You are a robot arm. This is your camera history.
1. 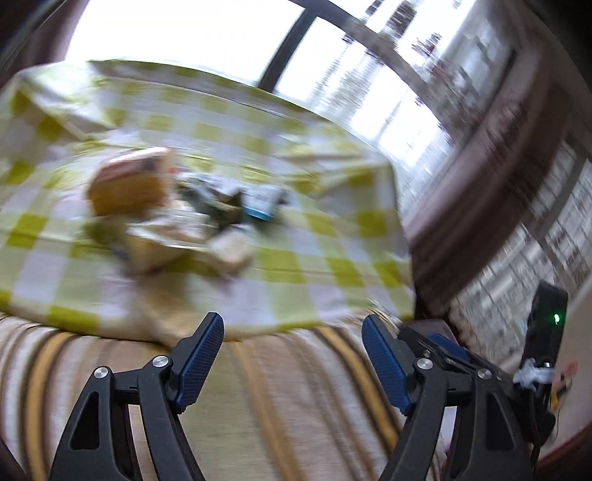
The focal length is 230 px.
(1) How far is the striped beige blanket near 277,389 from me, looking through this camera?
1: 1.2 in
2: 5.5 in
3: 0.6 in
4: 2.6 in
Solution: 2
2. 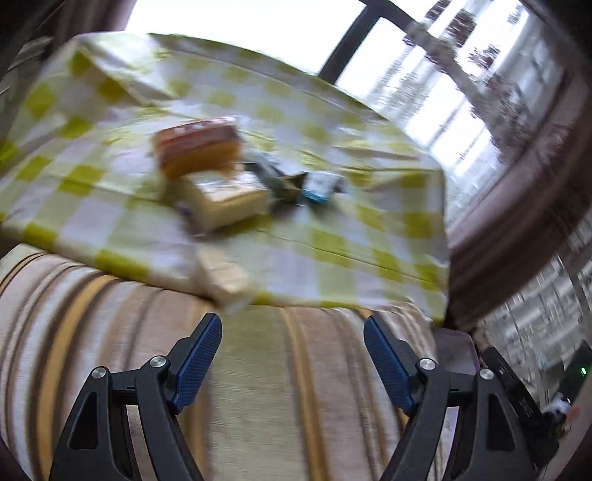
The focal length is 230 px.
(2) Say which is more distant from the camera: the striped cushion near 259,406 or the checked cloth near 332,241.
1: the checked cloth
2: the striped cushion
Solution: 1
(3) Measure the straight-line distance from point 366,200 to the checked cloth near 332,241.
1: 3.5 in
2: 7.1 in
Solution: 2
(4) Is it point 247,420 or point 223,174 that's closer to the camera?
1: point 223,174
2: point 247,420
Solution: 2
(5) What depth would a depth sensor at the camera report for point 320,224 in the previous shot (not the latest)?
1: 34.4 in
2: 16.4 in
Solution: 2
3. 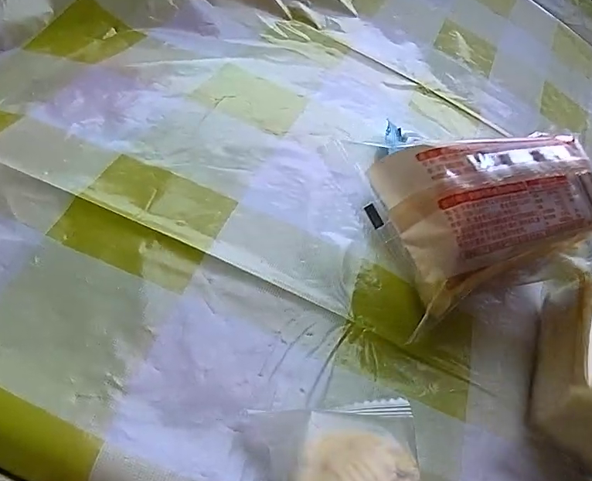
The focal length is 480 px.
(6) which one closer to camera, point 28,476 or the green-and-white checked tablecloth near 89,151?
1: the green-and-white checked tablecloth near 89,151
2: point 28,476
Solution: 2
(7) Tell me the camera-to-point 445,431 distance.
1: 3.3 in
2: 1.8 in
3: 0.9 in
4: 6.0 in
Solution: 4
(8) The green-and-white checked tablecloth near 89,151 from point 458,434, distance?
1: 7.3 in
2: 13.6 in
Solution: 1
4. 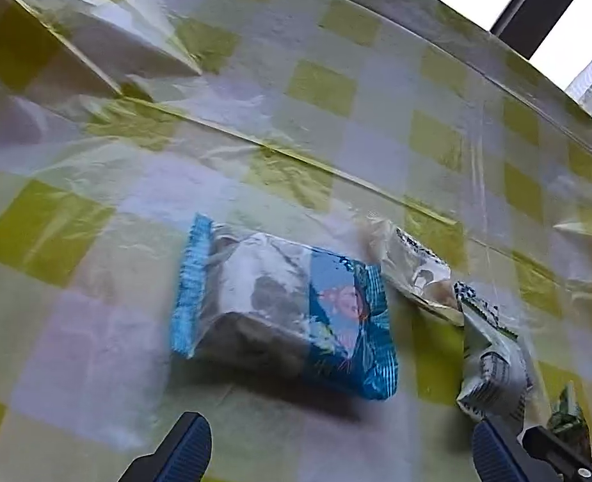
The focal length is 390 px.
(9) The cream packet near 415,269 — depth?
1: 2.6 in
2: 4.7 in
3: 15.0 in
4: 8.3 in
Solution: 4
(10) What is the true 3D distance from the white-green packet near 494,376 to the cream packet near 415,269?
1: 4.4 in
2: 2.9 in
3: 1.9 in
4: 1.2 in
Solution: 2
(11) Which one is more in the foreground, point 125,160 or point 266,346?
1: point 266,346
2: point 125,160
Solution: 1
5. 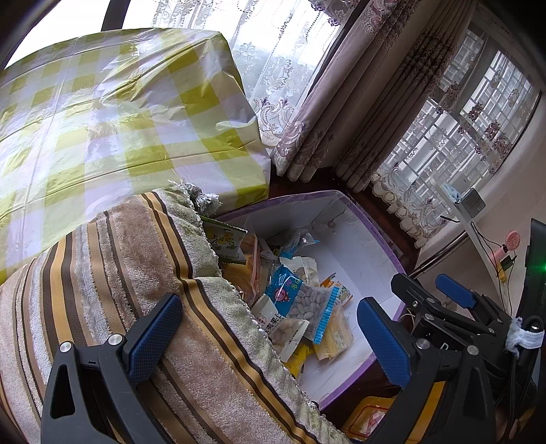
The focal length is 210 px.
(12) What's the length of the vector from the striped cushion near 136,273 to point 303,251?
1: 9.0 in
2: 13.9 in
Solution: 2
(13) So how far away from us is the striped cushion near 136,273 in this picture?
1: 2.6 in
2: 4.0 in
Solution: 2
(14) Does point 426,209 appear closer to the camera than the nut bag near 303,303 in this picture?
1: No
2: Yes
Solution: 1
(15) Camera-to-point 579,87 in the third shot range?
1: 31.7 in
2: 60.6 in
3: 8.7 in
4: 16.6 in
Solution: 4
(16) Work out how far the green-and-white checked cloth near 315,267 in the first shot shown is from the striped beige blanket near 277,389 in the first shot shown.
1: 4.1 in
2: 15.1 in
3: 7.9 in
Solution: 3
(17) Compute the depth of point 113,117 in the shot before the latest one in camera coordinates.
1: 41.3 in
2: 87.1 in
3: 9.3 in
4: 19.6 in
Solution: 3
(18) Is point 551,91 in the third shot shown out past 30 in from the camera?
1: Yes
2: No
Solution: 2
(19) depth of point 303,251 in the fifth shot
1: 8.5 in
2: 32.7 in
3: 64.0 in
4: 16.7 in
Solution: 4
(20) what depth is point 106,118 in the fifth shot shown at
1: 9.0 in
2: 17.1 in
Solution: 1
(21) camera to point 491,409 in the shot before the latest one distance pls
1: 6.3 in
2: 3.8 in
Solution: 1
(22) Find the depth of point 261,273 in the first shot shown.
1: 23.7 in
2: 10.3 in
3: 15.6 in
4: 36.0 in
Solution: 2
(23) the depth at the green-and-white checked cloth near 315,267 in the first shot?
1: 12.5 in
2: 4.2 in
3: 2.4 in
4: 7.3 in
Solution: 1
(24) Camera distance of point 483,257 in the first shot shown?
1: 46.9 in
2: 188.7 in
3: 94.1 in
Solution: 1
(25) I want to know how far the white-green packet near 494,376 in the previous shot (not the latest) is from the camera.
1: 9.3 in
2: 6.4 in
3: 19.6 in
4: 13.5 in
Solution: 2
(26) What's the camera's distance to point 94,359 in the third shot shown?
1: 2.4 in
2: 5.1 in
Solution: 2
